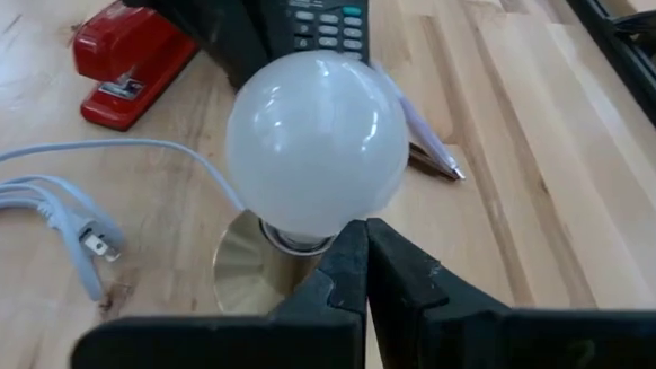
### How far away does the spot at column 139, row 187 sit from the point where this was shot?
Relative to the camera, the spot at column 139, row 187 sits at a depth of 248 mm.

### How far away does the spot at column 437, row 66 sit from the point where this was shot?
Relative to the camera, the spot at column 437, row 66 sits at a depth of 355 mm.

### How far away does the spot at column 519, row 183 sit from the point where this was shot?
Relative to the camera, the spot at column 519, row 183 sits at a depth of 286 mm.

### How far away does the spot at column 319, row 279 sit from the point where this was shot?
Relative to the camera, the spot at column 319, row 279 sits at a depth of 70 mm.

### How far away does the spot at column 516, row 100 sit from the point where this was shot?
Relative to the camera, the spot at column 516, row 100 sits at a depth of 340 mm.

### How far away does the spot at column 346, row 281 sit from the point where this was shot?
Relative to the camera, the spot at column 346, row 281 sits at a depth of 70 mm.

